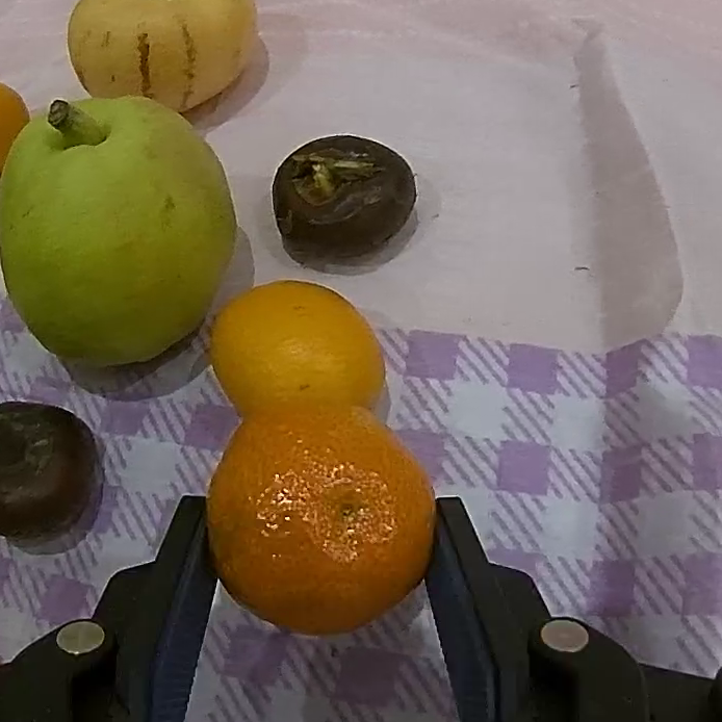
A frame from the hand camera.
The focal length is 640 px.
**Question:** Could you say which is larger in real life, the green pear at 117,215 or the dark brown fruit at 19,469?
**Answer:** The green pear

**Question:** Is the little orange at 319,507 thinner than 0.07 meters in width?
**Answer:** Yes

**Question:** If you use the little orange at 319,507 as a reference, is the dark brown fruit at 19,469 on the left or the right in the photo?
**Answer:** Left

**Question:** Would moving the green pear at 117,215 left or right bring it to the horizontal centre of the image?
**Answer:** Right

